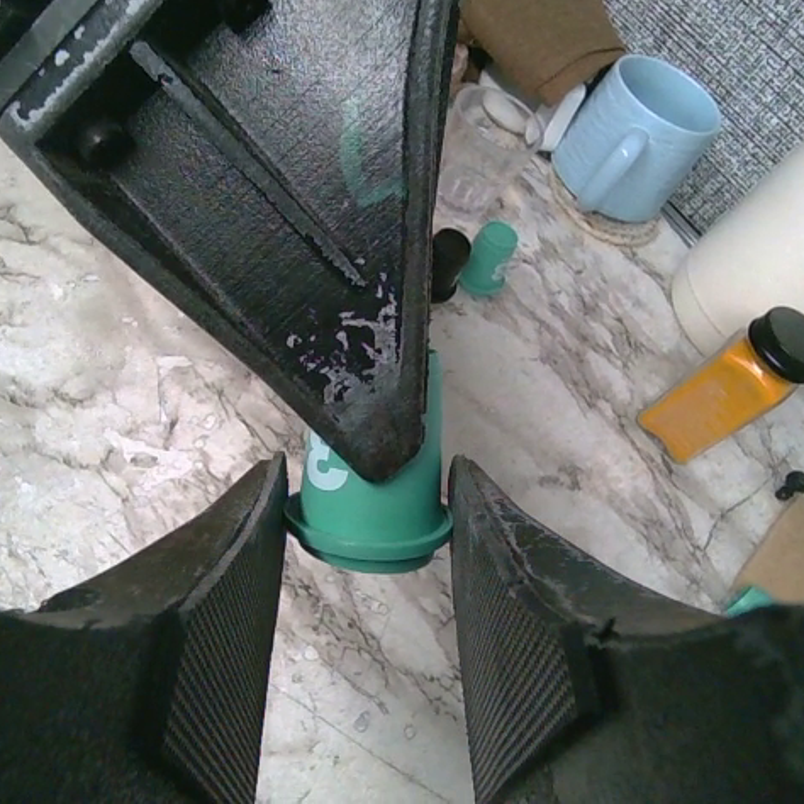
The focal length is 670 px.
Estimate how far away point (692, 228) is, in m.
0.614
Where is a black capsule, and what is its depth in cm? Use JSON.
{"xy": [450, 262], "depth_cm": 39.8}
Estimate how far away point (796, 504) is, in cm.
43.3
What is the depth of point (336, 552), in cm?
12.8
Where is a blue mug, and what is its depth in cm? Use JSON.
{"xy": [643, 126], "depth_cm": 46.6}
